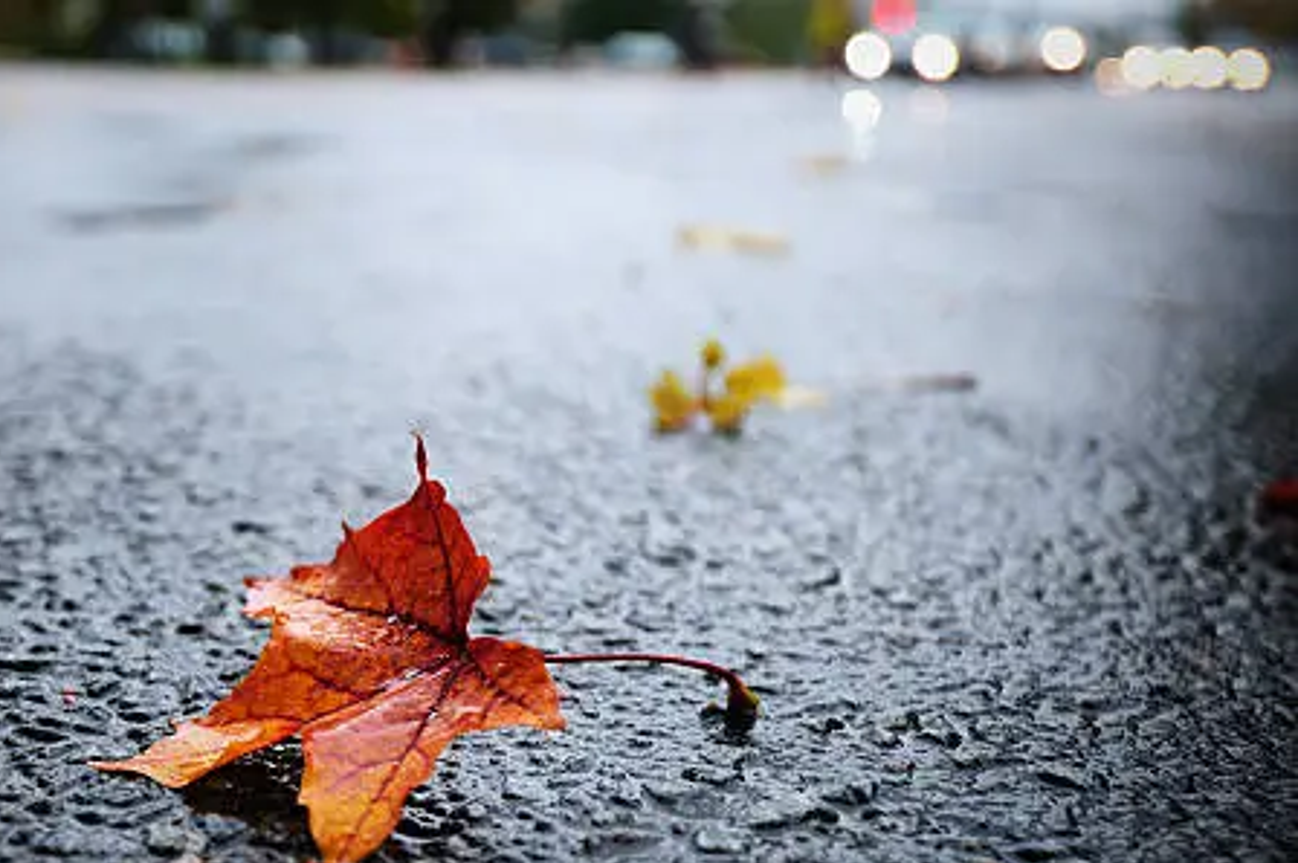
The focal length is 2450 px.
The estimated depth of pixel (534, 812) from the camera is 43.6 cm.
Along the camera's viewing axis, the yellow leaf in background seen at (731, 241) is 128.0 cm out.
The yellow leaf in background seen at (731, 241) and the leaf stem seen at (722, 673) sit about 83.7 cm from each other.
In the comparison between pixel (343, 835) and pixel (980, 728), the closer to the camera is pixel (343, 835).
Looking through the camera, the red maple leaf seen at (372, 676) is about 44.2 cm away.
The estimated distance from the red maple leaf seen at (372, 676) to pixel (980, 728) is 12.3 cm.
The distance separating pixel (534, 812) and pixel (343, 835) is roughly 4.2 cm.
